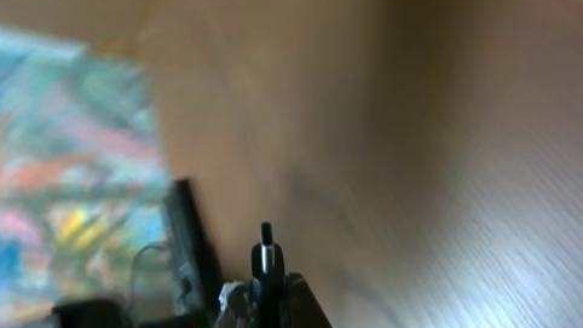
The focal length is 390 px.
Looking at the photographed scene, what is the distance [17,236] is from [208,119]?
0.90 m

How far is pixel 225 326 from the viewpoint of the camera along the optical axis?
0.226ft

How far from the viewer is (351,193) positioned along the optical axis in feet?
0.97

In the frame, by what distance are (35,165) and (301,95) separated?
80.5 centimetres

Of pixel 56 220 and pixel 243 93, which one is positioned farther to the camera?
pixel 56 220

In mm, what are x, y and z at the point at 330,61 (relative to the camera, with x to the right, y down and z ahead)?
(31, -83, 320)

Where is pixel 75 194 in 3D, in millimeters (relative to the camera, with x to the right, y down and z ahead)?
(-573, 80, 993)

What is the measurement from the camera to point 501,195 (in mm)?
214

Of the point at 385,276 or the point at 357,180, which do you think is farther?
the point at 357,180

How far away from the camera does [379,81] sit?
281mm

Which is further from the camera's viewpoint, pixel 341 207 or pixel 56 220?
pixel 56 220

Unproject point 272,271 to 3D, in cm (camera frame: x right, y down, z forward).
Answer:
(-0.4, 2.5, 9.0)

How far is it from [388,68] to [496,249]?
0.13 metres

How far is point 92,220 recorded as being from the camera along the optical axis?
3.616 feet

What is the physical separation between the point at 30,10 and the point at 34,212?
587 millimetres

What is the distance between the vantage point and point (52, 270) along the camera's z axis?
1218 millimetres

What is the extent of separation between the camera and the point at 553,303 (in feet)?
0.63

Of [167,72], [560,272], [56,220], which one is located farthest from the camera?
[56,220]

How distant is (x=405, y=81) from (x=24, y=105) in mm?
785

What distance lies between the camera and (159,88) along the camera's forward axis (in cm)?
64.3

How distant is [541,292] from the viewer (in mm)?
197

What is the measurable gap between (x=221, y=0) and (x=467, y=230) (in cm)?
39.3

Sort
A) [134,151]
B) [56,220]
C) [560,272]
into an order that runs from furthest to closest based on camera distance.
[56,220], [134,151], [560,272]
